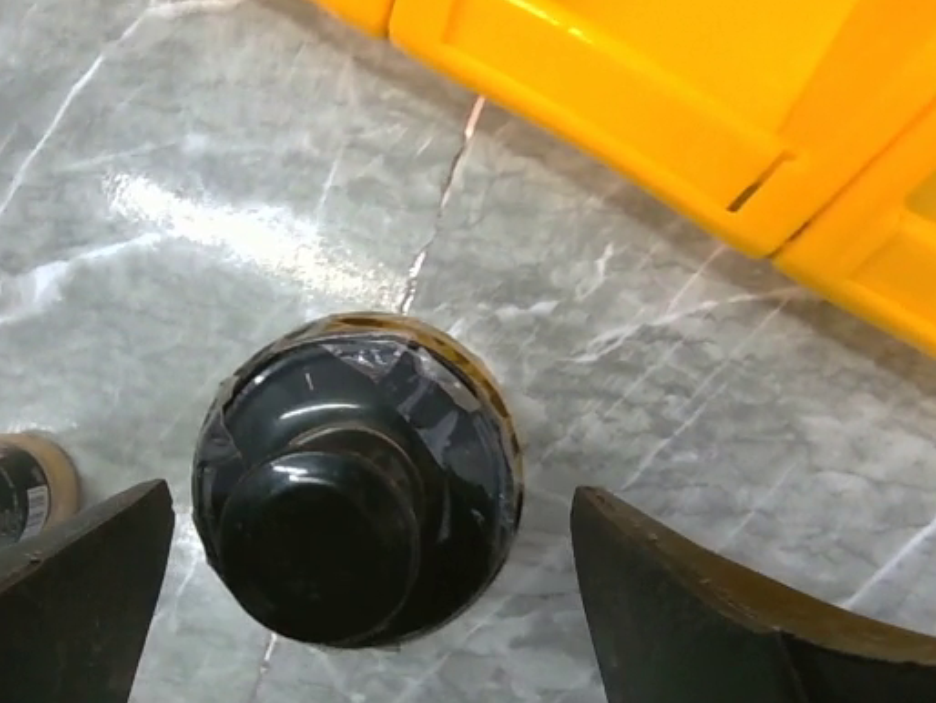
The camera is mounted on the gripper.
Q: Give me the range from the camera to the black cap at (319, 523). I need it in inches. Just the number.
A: 3.4
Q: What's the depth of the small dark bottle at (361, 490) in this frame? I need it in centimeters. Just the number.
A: 8.5
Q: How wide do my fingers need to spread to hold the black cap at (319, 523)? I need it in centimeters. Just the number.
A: 2.6
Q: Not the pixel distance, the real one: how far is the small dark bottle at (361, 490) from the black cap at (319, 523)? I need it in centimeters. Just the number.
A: 0.7
